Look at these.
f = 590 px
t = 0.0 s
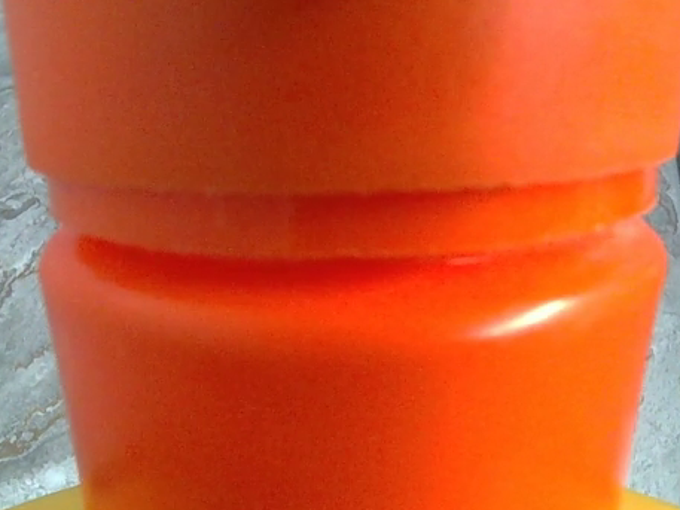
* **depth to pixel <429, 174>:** 4.6 cm
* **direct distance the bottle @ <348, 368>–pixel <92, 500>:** 3.6 cm
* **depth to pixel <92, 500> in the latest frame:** 6.2 cm
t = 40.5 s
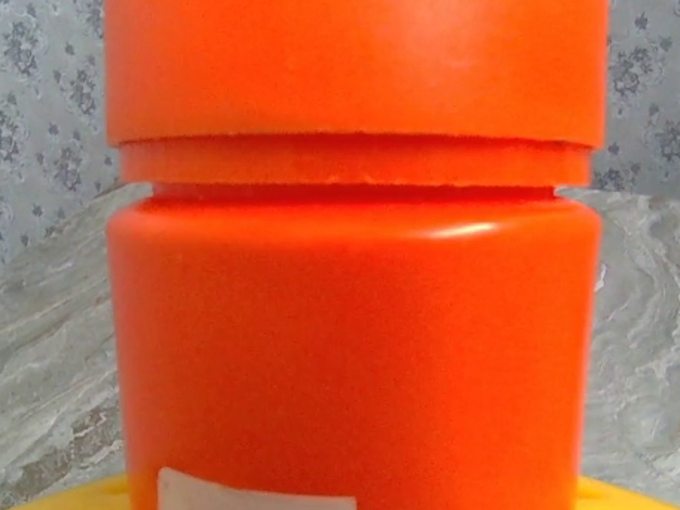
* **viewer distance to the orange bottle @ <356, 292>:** 4.3 cm
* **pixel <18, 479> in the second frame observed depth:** 35.7 cm
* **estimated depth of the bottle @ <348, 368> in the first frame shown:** 4.7 cm
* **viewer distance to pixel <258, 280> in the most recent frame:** 4.4 cm
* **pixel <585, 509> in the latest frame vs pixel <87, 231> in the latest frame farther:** pixel <87, 231> in the latest frame
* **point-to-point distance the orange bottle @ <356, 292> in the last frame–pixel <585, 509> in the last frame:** 4.8 cm
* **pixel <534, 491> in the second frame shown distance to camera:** 5.1 cm
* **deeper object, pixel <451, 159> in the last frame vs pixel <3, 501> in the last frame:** pixel <3, 501> in the last frame
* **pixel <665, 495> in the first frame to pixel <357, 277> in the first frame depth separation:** 29.0 cm
